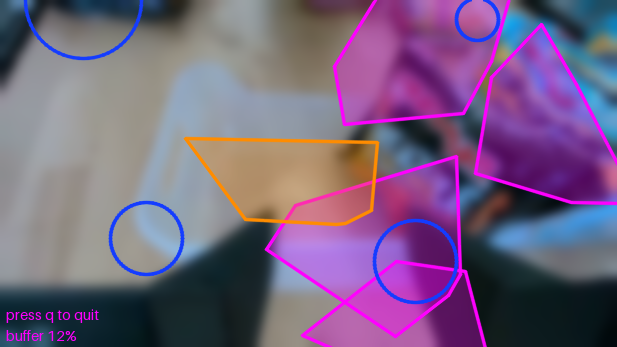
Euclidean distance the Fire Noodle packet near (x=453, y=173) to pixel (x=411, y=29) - 0.309 m
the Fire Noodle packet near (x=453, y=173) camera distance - 0.160 m
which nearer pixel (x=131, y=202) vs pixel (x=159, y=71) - pixel (x=131, y=202)
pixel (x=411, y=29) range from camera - 0.401 m
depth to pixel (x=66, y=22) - 0.372 m
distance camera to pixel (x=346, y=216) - 0.242 m
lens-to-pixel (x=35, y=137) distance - 0.263 m
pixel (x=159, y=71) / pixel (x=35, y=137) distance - 0.126 m
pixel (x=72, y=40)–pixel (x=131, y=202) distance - 0.250 m
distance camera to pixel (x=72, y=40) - 0.352 m
